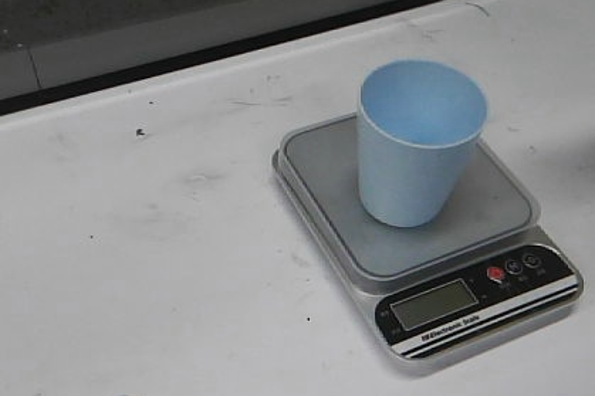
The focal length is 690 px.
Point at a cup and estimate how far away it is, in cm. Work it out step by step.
Position in the image: (422, 111)
Edge pixels: (421, 60), (421, 223)
Size in pixels = 223 − 60 = 163 px
Real size ≈ 9.9 cm
Distance = focal length × real size / size in pixels = 690 × 9.9 / 163 = 41.9 cm
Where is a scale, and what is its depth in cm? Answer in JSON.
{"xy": [446, 288], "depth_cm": 44.7}
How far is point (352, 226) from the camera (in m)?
0.454
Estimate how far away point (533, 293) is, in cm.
45.1
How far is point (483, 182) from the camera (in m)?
0.485
